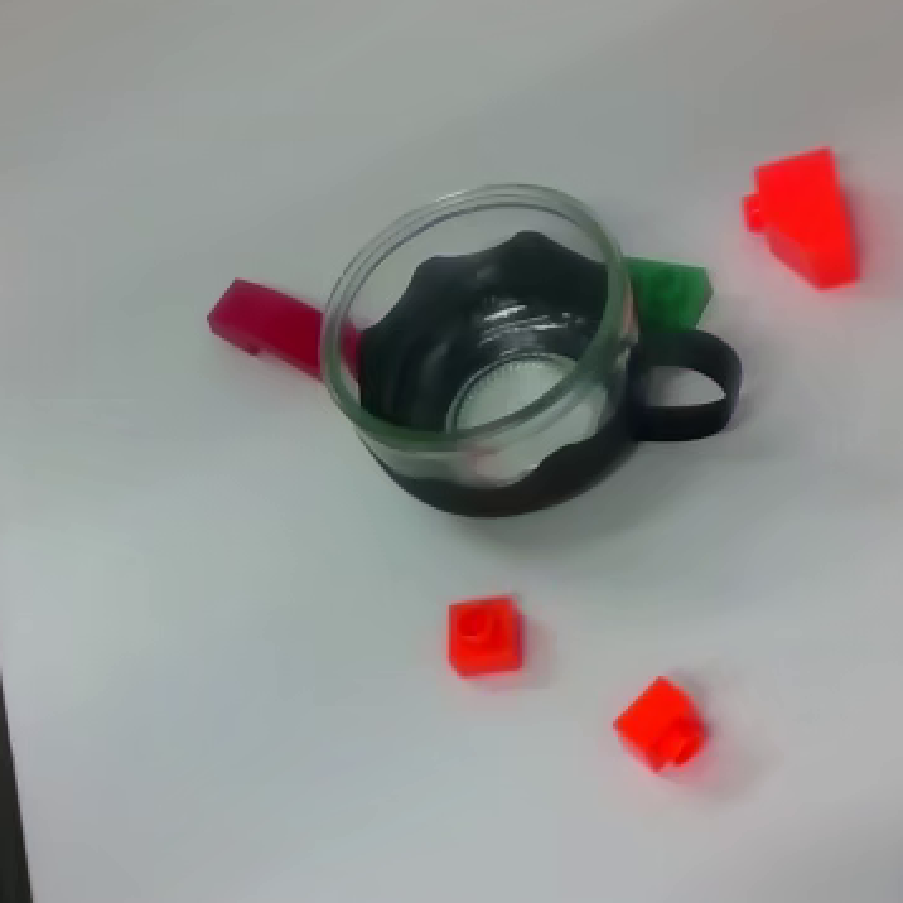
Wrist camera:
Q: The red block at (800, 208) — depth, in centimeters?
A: Roughly 37.8 centimeters from the viewpoint.
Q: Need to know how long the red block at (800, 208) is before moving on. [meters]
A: around 0.034 meters
